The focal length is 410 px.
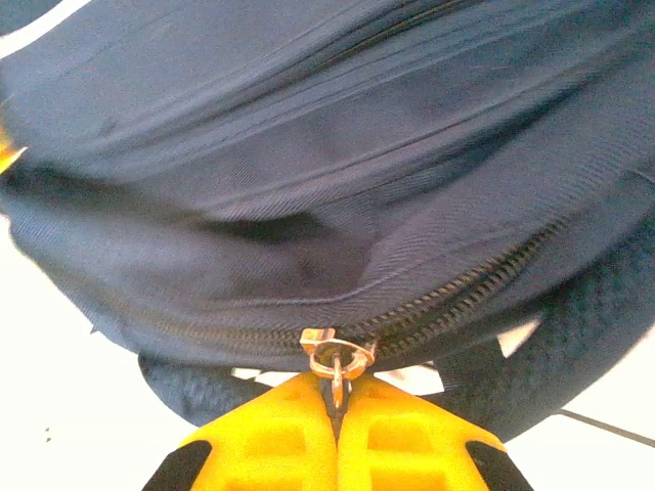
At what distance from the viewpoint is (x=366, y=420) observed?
2.74 inches

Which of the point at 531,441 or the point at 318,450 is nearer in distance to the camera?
the point at 318,450

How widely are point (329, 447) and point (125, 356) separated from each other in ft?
0.612

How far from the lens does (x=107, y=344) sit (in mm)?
216

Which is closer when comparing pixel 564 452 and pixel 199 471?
pixel 199 471

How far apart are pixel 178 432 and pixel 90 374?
0.196 feet

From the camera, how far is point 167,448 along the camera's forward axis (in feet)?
0.650

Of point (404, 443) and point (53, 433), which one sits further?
point (53, 433)

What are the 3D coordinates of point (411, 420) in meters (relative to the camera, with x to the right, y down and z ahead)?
(0.015, 0.030, 0.070)

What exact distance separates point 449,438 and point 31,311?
0.251 meters

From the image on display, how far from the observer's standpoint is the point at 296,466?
58mm

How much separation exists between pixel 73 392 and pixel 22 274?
0.256 ft

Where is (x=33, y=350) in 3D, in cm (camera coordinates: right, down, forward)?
(-16.4, 5.6, 22.3)

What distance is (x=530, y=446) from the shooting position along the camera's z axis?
0.169m

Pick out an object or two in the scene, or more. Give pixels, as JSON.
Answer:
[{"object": "bag", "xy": [338, 184]}]

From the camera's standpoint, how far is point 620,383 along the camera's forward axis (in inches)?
6.61

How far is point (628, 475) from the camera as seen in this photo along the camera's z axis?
0.161m

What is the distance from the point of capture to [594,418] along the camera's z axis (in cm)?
16.7
